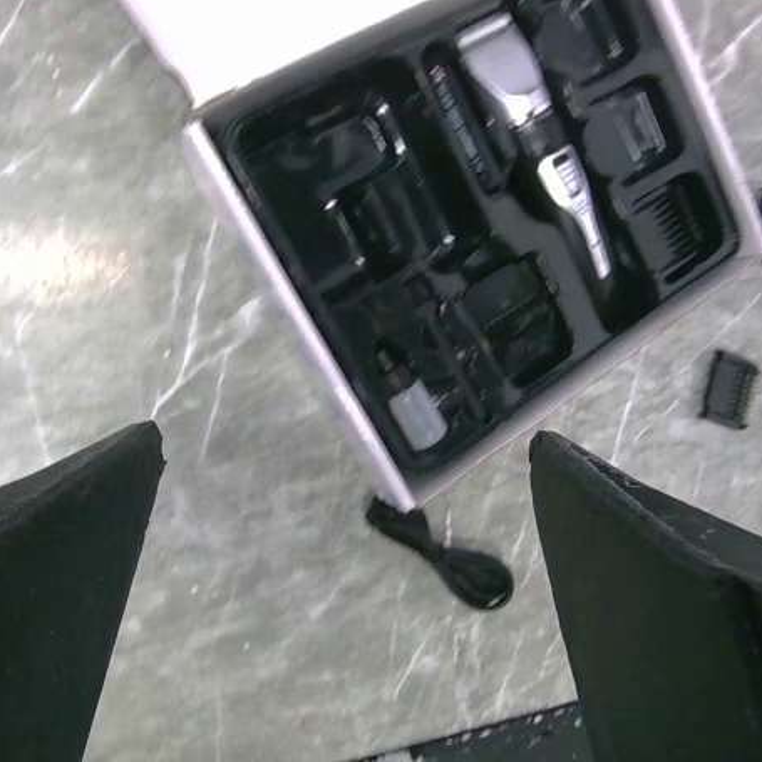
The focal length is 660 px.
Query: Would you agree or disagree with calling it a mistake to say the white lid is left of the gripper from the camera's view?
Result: Disagree.
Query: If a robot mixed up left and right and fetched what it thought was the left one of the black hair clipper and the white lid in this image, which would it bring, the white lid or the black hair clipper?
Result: The black hair clipper.
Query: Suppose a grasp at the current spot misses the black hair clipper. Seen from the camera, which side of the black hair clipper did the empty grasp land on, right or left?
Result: Left.
